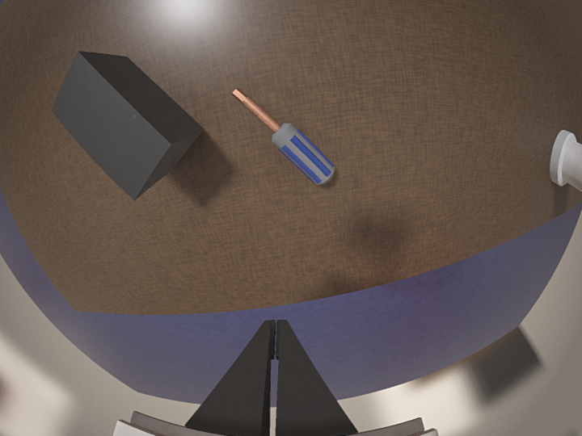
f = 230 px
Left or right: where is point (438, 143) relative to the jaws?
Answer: Right
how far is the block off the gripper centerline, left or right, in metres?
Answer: 0.087 m left
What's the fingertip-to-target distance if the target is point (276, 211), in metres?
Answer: 0.110 m
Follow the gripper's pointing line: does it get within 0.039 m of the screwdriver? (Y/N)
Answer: N
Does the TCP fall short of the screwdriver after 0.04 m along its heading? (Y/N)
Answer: Y
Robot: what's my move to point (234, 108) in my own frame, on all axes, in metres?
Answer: 0.034 m left, 0.091 m up and 0.108 m forward
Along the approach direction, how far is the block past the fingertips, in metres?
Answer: 0.047 m
